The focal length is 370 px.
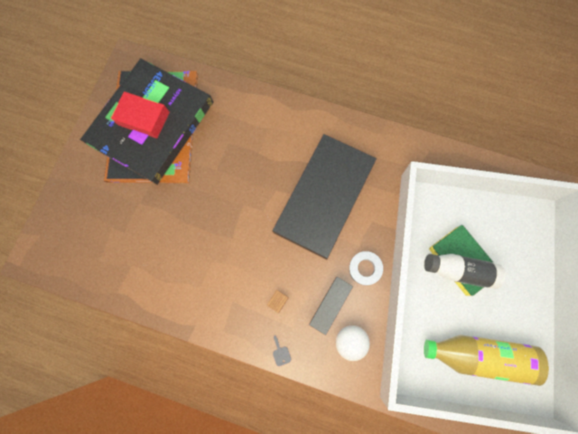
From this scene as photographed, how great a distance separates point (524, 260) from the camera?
657mm

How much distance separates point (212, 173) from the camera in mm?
736

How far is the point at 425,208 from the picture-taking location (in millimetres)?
690

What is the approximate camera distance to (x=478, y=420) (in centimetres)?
54.4

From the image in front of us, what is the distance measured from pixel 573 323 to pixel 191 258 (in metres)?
0.662

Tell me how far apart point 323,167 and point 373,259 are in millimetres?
190

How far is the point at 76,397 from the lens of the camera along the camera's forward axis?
3.515 ft

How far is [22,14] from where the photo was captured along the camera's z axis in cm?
163.4

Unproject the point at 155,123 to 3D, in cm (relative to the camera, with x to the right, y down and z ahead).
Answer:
(-24.1, -17.0, 69.6)

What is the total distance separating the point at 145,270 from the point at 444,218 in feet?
1.845

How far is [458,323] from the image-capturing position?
643 mm

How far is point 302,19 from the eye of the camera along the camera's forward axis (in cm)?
154.7

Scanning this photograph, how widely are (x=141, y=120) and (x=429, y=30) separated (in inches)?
51.41

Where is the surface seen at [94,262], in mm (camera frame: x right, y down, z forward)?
(-357, 84, 714)

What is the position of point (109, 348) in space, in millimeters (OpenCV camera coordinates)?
(-609, 448, 1317)

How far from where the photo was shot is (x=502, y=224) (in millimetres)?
674

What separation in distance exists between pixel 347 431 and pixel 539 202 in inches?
37.07

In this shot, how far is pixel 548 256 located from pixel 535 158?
884 millimetres
